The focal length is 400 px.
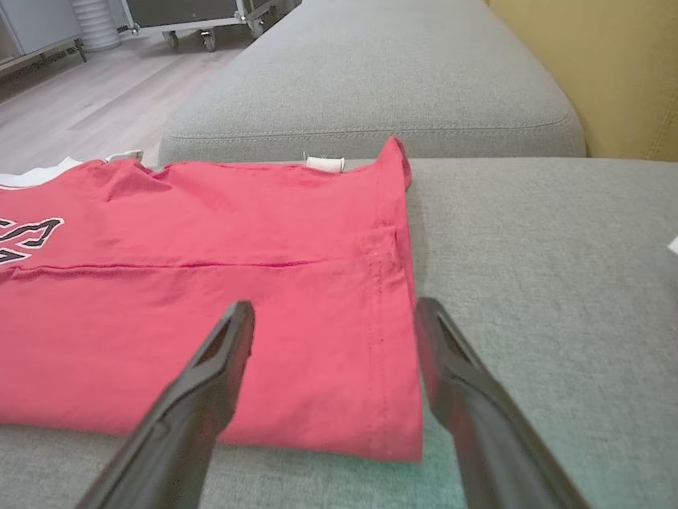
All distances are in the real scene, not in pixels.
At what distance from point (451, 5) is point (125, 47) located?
274.2 cm

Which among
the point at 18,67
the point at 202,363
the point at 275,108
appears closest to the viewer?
the point at 202,363

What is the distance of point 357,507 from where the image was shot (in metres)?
0.120

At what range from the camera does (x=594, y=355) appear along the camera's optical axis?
0.521 ft

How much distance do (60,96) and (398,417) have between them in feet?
8.256

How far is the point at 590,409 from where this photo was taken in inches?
5.56

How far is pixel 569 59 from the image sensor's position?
0.576m

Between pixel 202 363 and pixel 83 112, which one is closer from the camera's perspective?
pixel 202 363

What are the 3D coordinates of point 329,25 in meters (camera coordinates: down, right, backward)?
(-0.436, -0.018, -0.778)

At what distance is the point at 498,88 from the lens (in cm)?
49.8

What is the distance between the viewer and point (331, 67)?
0.575 metres

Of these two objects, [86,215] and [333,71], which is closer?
[86,215]

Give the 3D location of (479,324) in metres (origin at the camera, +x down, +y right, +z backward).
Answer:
(0.031, 0.061, -0.173)

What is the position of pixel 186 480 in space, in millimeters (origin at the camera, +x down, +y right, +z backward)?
(38, -26, -63)

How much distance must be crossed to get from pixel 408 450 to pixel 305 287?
83 mm

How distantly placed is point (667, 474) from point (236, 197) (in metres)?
0.252

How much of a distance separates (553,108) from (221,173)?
0.398 metres

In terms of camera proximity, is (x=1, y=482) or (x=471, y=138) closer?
(x=1, y=482)

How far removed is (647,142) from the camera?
0.421 meters

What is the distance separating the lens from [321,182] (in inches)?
11.07

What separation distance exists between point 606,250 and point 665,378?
0.262 feet

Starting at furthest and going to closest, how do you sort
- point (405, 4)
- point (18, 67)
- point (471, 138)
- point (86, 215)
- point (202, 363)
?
point (18, 67) > point (405, 4) > point (471, 138) > point (86, 215) > point (202, 363)

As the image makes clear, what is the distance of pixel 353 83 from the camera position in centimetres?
52.6
